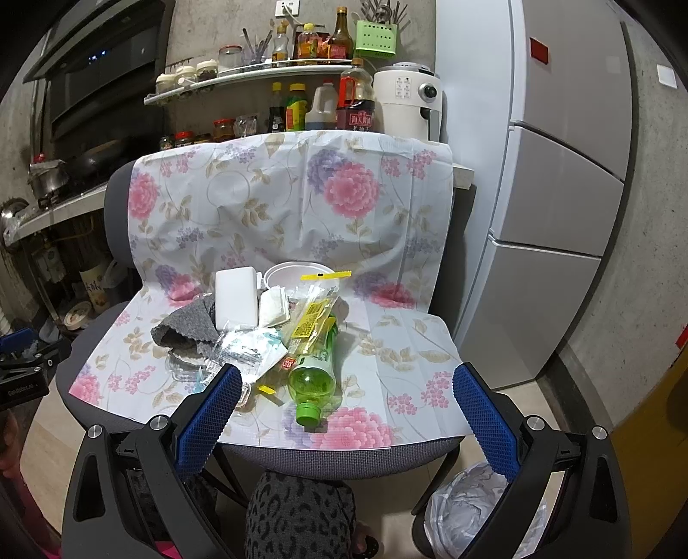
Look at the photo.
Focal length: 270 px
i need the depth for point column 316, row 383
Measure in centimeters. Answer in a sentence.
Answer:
As far as I can tell, point column 316, row 383 is 33.6 cm from the camera.
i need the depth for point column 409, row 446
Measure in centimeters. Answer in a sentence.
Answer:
As far as I can tell, point column 409, row 446 is 29.8 cm from the camera.
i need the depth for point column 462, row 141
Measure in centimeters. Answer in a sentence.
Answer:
As far as I can tell, point column 462, row 141 is 60.5 cm from the camera.
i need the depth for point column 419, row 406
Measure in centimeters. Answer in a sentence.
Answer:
As far as I can tell, point column 419, row 406 is 34.8 cm from the camera.
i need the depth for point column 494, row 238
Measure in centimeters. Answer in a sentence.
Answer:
As far as I can tell, point column 494, row 238 is 53.0 cm from the camera.
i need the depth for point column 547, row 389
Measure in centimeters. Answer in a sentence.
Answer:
As far as I can tell, point column 547, row 389 is 83.8 cm from the camera.
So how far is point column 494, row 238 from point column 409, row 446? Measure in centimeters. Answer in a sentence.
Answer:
The distance from point column 494, row 238 to point column 409, row 446 is 47.5 cm.
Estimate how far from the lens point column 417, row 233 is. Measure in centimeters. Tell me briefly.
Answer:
The depth of point column 417, row 233 is 51.6 cm.
